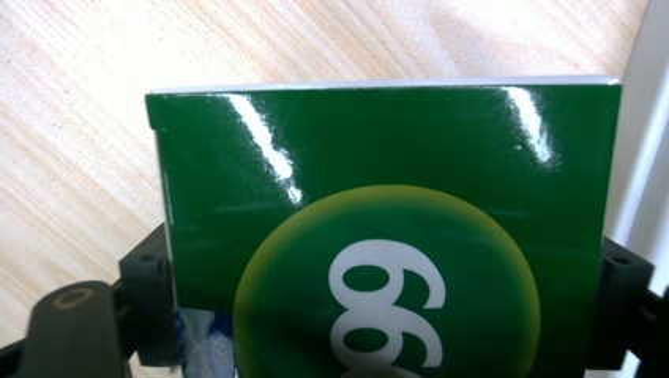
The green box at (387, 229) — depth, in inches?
2.4 in
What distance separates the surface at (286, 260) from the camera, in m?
0.063 m
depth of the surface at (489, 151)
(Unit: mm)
56 mm
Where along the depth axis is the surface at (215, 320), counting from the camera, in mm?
68 mm
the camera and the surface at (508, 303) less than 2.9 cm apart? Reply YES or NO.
NO
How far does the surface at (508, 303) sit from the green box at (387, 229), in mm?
27 mm
